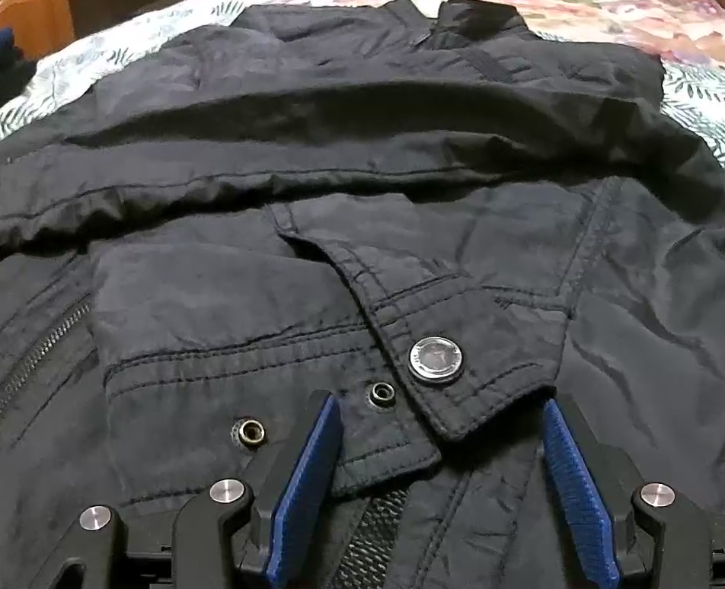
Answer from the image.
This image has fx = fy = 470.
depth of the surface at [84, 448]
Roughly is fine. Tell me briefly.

I'd say 0.12 metres.

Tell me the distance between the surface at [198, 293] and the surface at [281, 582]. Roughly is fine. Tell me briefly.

Close to 0.10 metres.

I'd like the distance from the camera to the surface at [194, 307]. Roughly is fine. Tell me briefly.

That's 0.15 metres.

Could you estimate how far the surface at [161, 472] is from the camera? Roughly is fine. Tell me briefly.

It's about 0.11 metres away.

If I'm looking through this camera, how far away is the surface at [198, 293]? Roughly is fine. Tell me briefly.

It's roughly 0.15 metres from the lens.

